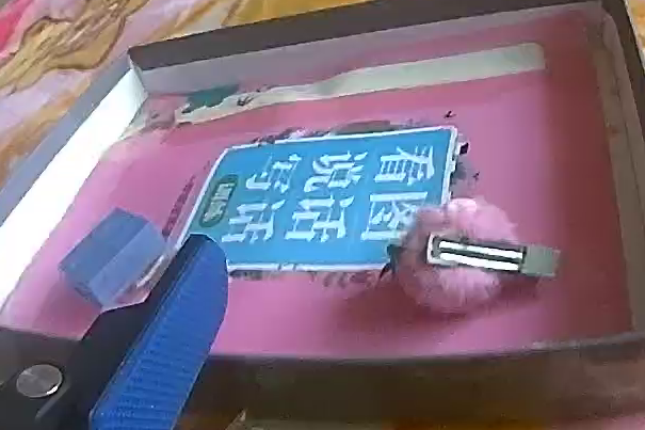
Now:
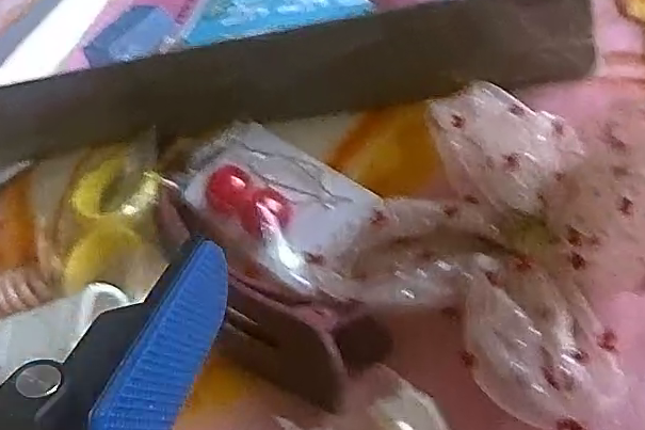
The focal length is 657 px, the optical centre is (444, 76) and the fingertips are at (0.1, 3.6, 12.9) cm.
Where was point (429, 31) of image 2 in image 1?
[478, 379]
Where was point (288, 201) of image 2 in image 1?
out of view
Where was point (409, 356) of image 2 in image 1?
out of view
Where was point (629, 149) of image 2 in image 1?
out of view
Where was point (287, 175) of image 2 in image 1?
out of view
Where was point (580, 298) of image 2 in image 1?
out of view
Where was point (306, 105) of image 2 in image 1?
[322, 410]
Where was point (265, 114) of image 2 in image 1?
[273, 410]
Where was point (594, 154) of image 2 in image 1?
out of view
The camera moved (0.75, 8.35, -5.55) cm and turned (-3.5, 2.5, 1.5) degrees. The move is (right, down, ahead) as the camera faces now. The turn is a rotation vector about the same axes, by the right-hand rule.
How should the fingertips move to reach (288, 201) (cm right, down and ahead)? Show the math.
Same point in image 1: out of view, so can't triangulate
Depth ~ 20.3 cm
Right of the camera ~ -5.0 cm
Down from the camera ~ 4.0 cm
From the fingertips = (right, down, depth) - fingertips = (-5.0, 4.0, 20.3) - (0.1, 3.6, 12.9) = (-5.1, 0.4, 7.4) cm
If I closed now, would that point be between the fingertips? no
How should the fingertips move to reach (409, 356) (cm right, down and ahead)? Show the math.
Same point in image 1: out of view, so can't triangulate
Depth ~ 15.8 cm
Right of the camera ~ -0.9 cm
Down from the camera ~ 7.2 cm
From the fingertips = (right, down, depth) - fingertips = (-0.9, 7.2, 15.8) - (0.1, 3.6, 12.9) = (-1.0, 3.6, 2.9) cm
If I closed now, would that point be between the fingertips? no
